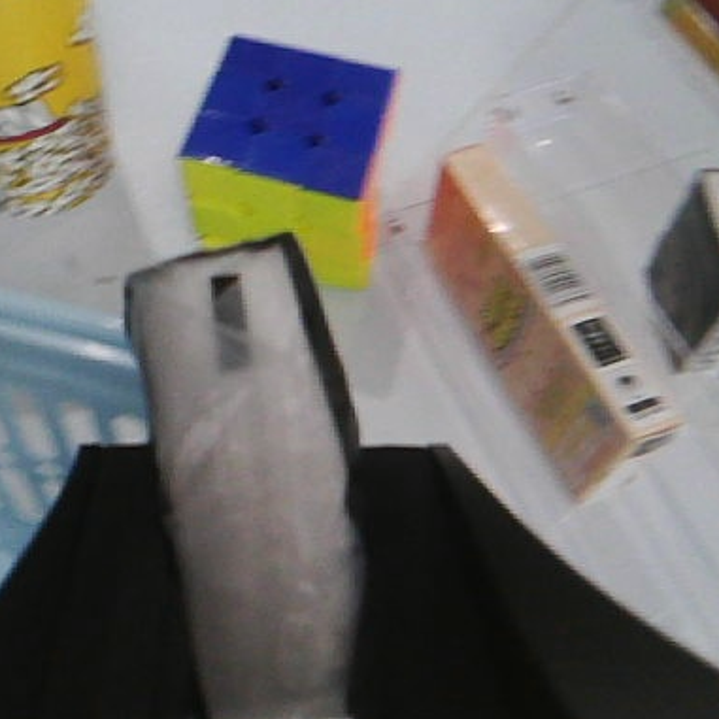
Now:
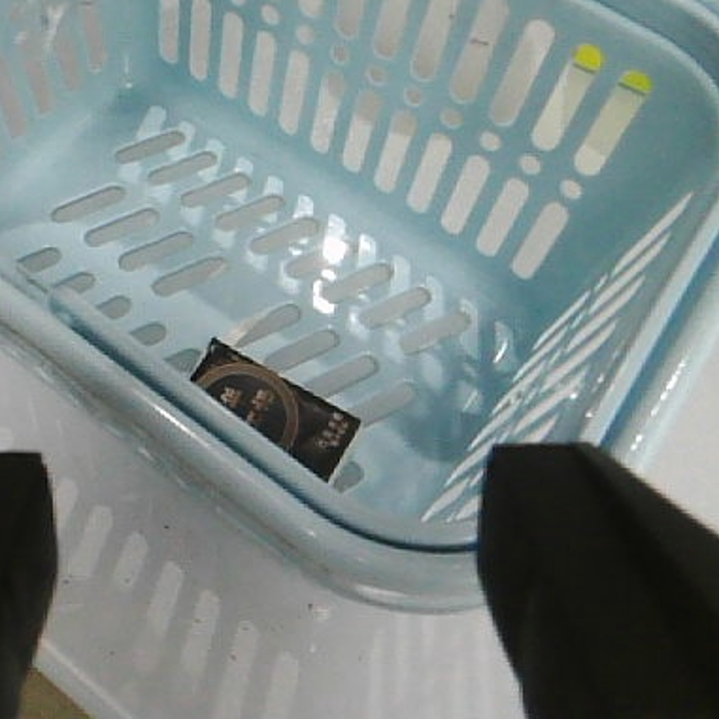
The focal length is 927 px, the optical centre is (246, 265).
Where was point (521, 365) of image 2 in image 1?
hidden
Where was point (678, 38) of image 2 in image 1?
hidden
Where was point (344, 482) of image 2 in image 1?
out of view
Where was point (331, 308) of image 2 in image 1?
hidden
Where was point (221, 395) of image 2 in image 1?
out of view
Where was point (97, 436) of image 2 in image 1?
out of view
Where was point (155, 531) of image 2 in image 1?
out of view
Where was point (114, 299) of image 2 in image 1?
out of view
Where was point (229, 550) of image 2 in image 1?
out of view
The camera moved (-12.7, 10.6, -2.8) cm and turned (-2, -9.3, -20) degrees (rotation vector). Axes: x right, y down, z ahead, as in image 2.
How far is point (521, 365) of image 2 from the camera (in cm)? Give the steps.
In image 1: hidden, so can't triangulate
Depth ≈ 41.6 cm
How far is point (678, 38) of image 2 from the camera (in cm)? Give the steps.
In image 1: hidden, so can't triangulate
Depth ≈ 30.6 cm
